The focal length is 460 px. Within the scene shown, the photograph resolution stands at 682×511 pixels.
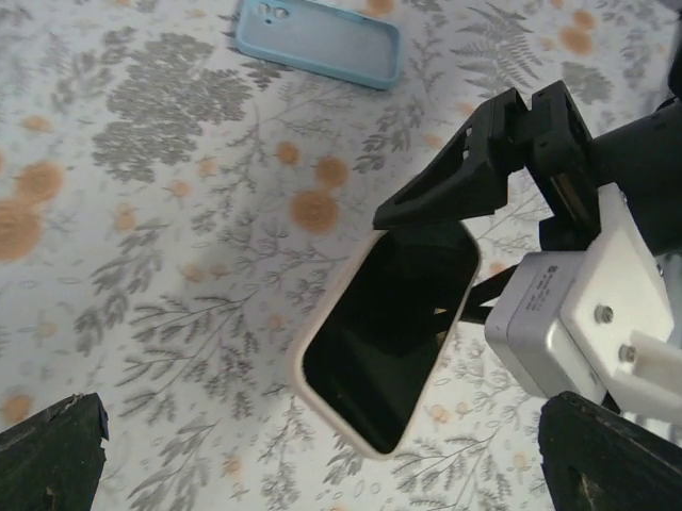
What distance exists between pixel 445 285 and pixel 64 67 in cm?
33.9

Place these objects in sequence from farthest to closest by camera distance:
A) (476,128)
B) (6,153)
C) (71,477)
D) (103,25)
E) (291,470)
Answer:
(103,25) → (6,153) → (291,470) → (476,128) → (71,477)

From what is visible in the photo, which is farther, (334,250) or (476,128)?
(334,250)

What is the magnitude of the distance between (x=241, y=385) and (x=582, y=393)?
8.54 inches

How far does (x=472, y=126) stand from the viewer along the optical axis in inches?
8.49

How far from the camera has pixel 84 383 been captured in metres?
0.281

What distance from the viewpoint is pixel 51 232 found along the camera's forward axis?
307mm

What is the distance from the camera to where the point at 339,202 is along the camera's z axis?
0.376 meters

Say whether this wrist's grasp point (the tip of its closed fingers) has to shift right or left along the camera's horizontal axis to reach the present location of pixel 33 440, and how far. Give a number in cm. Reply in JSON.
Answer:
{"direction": "left", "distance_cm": 4.5}

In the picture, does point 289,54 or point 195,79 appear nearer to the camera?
point 195,79

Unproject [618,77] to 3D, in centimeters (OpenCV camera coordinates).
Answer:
(30.7, -19.8, 52.6)

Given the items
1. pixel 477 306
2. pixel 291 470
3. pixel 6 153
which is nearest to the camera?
pixel 477 306

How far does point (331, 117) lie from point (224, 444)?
0.275 meters

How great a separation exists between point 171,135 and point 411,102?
220 mm

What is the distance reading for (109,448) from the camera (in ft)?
0.893

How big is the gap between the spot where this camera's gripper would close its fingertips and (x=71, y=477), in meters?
0.048

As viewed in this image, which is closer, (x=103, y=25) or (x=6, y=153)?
(x=6, y=153)

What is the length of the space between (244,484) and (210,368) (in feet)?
0.249

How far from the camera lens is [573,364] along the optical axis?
0.147m

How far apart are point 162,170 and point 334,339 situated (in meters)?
0.214

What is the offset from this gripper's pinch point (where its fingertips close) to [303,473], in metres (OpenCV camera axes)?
(-0.021, 0.107, 0.202)

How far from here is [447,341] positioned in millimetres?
257

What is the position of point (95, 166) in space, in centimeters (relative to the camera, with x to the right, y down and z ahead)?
(-18.3, -6.6, 33.1)

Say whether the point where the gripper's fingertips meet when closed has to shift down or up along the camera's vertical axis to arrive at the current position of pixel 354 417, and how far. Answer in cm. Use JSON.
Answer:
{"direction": "down", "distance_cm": 3.9}

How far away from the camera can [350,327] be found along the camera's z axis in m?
0.221

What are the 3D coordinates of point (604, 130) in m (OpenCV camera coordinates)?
(0.271, -0.129, 0.489)

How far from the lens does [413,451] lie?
32.1 cm
